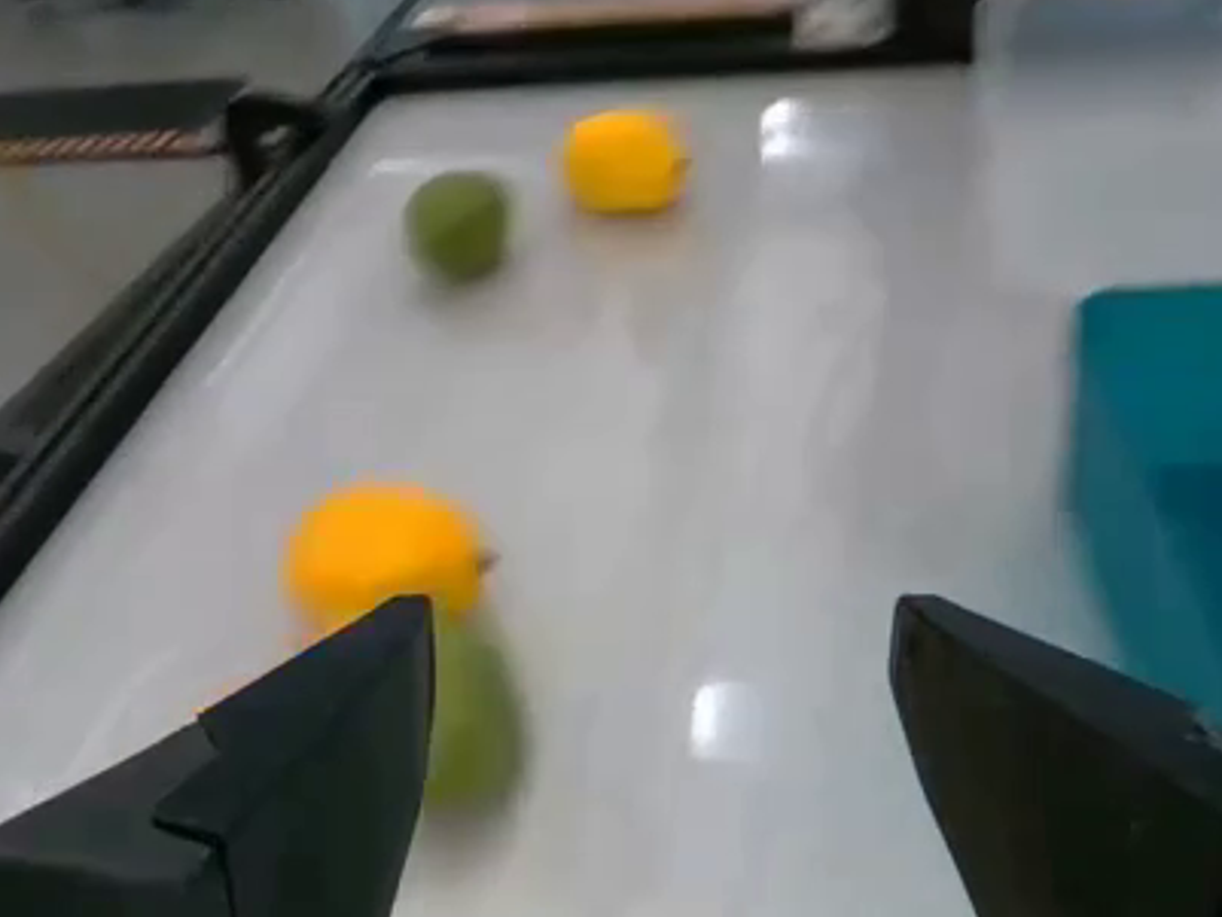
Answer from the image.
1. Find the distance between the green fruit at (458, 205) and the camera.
Its depth is about 18.4 inches.
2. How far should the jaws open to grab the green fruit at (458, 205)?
1.9 inches or so.
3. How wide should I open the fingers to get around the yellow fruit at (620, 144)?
Best guess: 2.4 inches.
